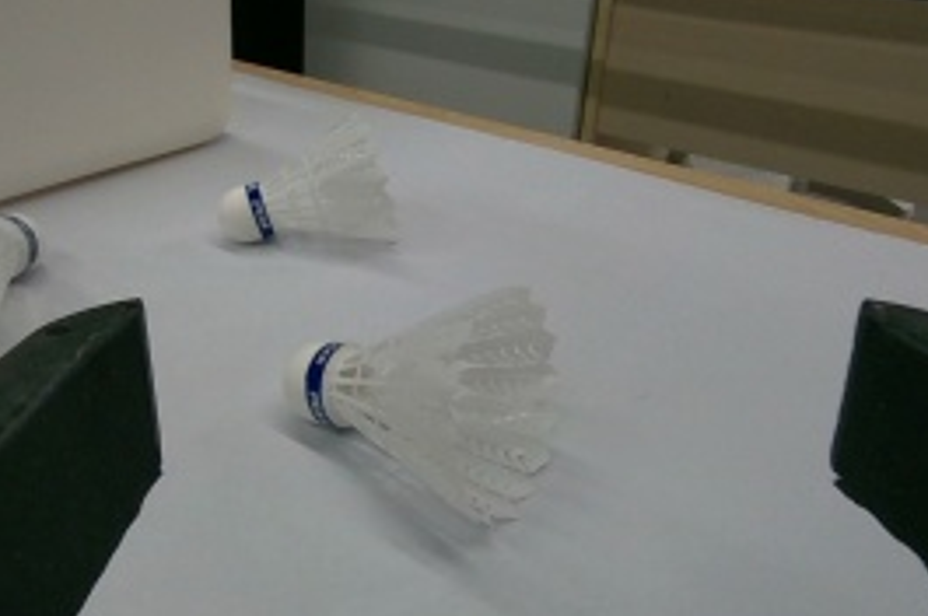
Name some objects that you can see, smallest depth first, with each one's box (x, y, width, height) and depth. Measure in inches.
1. white shuttlecock: [284, 287, 273, 238], 8.2 in
2. white shuttlecock: [217, 119, 179, 123], 13.1 in

